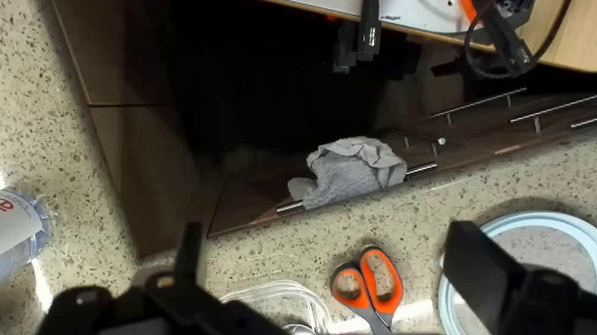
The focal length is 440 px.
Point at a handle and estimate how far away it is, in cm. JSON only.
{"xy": [386, 305], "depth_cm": 46.5}
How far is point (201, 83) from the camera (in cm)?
119.9
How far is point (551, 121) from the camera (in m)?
0.512
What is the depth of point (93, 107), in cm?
47.9
